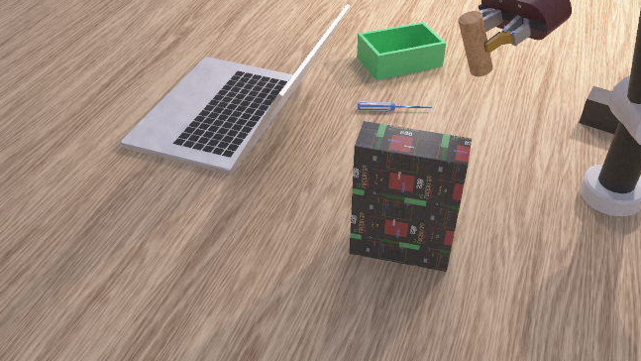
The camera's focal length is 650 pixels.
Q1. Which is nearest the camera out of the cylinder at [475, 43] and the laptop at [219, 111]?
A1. cylinder

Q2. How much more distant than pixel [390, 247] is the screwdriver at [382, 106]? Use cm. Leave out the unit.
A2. 31

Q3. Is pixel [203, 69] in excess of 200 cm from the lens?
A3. no

